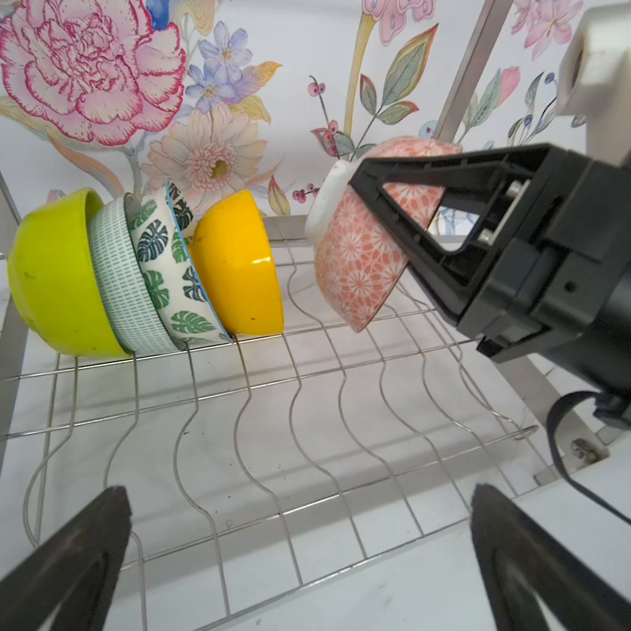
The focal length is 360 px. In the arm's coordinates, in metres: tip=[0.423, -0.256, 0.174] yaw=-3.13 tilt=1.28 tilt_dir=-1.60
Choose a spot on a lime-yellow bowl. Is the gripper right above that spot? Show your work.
Lime-yellow bowl: pixel (52, 274)
Spot straight below the gripper: (258, 609)
Gap right in the picture ≈ -0.132 m
Gap up in the picture ≈ 0.125 m
Picture right, in the arm's axes = (cos(yaw), sin(yaw)) = (cos(-3.13), sin(-3.13)) = (-1.000, -0.012)
Picture up, in the arm's axes = (-sin(yaw), cos(yaw)) = (0.012, -1.000)
Move = gap right · picture right + gap up · picture up = -0.132 · (-1.000, -0.012) + 0.125 · (0.012, -1.000) = (0.134, -0.123) m
Goal = tip + move = (0.423, -0.256) + (0.134, -0.123) = (0.557, -0.379) m
Distance to move = √(0.134² + (-0.123)²) = 0.182 m
Lined up (within 0.02 m)? 0.182 ≥ 0.02, so no
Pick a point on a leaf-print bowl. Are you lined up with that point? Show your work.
Leaf-print bowl: pixel (162, 262)
Spot straight below the gripper: (258, 609)
Gap right in the picture ≈ -0.076 m
Gap up in the picture ≈ 0.142 m
Picture right, in the arm's axes = (cos(yaw), sin(yaw)) = (cos(-3.13), sin(-3.13)) = (-1.000, -0.012)
Picture up, in the arm's axes = (-sin(yaw), cos(yaw)) = (0.012, -1.000)
Move = gap right · picture right + gap up · picture up = -0.076 · (-1.000, -0.012) + 0.142 · (0.012, -1.000) = (0.078, -0.141) m
Goal = tip + move = (0.423, -0.256) + (0.078, -0.141) = (0.501, -0.397) m
Distance to move = √(0.078² + (-0.141)²) = 0.161 m
Lined up (within 0.02 m)? 0.161 ≥ 0.02, so no
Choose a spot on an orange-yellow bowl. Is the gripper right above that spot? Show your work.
Orange-yellow bowl: pixel (238, 267)
Spot straight below the gripper: (258, 609)
Gap right in the picture ≈ -0.032 m
Gap up in the picture ≈ 0.157 m
Picture right, in the arm's axes = (cos(yaw), sin(yaw)) = (cos(-3.13), sin(-3.13)) = (-1.000, -0.012)
Picture up, in the arm's axes = (-sin(yaw), cos(yaw)) = (0.012, -1.000)
Move = gap right · picture right + gap up · picture up = -0.032 · (-1.000, -0.012) + 0.157 · (0.012, -1.000) = (0.034, -0.157) m
Goal = tip + move = (0.423, -0.256) + (0.034, -0.157) = (0.457, -0.413) m
Distance to move = √(0.034² + (-0.157)²) = 0.161 m
Lined up (within 0.02 m)? 0.161 ≥ 0.02, so no
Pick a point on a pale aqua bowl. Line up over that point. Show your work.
Pale aqua bowl: pixel (115, 284)
Spot straight below the gripper: (258, 609)
Gap right in the picture ≈ -0.101 m
Gap up in the picture ≈ 0.129 m
Picture right, in the arm's axes = (cos(yaw), sin(yaw)) = (cos(-3.13), sin(-3.13)) = (-1.000, -0.012)
Picture up, in the arm's axes = (-sin(yaw), cos(yaw)) = (0.012, -1.000)
Move = gap right · picture right + gap up · picture up = -0.101 · (-1.000, -0.012) + 0.129 · (0.012, -1.000) = (0.103, -0.128) m
Goal = tip + move = (0.423, -0.256) + (0.103, -0.128) = (0.526, -0.384) m
Distance to move = √(0.103² + (-0.128)²) = 0.164 m
Lined up before moving (within 0.02 m)? 0.164 ≥ 0.02, so no
